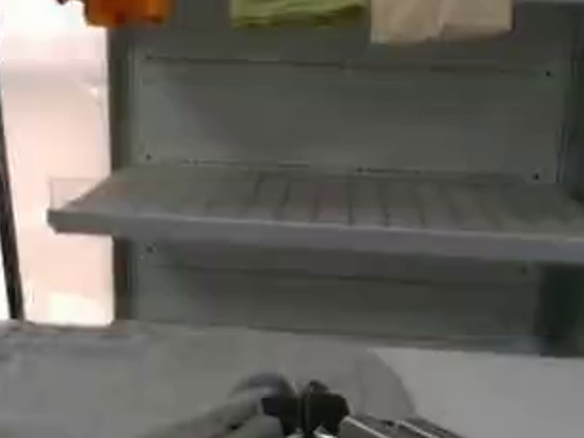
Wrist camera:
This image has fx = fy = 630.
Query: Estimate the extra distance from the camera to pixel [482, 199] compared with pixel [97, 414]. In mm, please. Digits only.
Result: 781
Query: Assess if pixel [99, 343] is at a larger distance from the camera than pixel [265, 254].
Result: no
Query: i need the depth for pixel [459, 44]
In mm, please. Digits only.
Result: 1231
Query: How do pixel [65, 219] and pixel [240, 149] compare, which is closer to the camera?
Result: pixel [65, 219]
